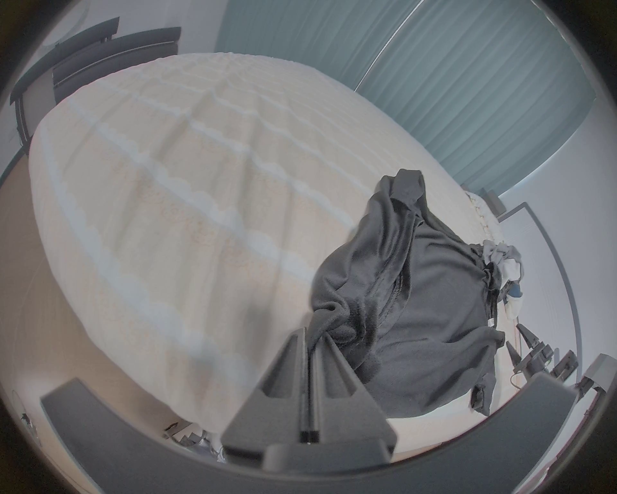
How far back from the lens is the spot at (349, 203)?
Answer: Approx. 18.2 cm.
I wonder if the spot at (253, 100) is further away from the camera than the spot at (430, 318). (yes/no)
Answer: Yes.
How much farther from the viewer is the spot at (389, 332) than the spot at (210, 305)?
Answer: Approx. 4.1 cm.
